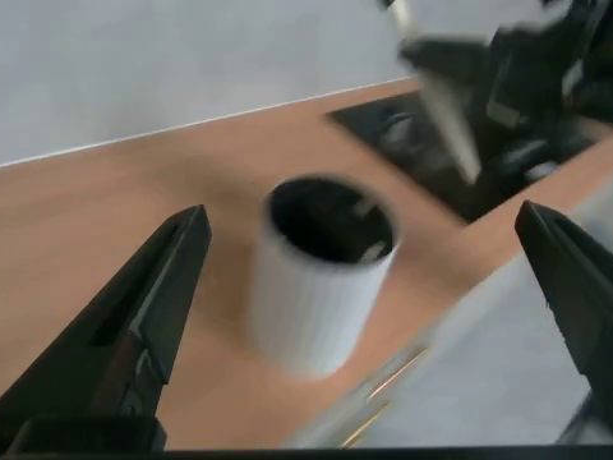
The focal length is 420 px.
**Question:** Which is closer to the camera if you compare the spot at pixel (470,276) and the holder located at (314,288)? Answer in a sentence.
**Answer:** Between the spot at pixel (470,276) and the holder located at (314,288), the lens is nearest to the holder located at (314,288).

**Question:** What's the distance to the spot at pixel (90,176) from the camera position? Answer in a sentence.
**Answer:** The picture puts the spot at pixel (90,176) at a depth of 0.663 m.

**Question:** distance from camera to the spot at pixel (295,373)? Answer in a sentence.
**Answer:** Along the camera's viewing axis, the spot at pixel (295,373) is 0.484 m out.

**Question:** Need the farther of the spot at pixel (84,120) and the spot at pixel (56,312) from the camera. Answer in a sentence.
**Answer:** Looking at the spot at pixel (84,120) and the spot at pixel (56,312), the one further back is the spot at pixel (84,120).

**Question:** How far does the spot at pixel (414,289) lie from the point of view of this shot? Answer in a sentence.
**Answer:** The distance between the camera and the spot at pixel (414,289) comes out to 0.619 m.

